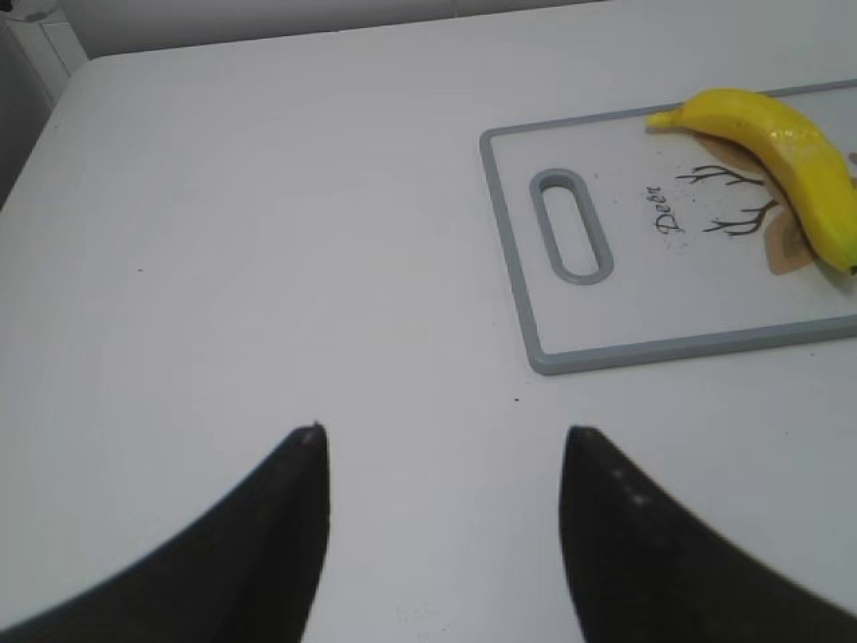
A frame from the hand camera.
In the wrist camera's image, what's the vertical gap between the banana and the gripper's pointing direction? Use meters.
Up 0.030 m
Find the left/right offset of the banana relative to the tips of the gripper. Use meters.
Right 0.220 m
What's the approach-axis offset to the banana from the fingertips? Use meters.
0.373 m
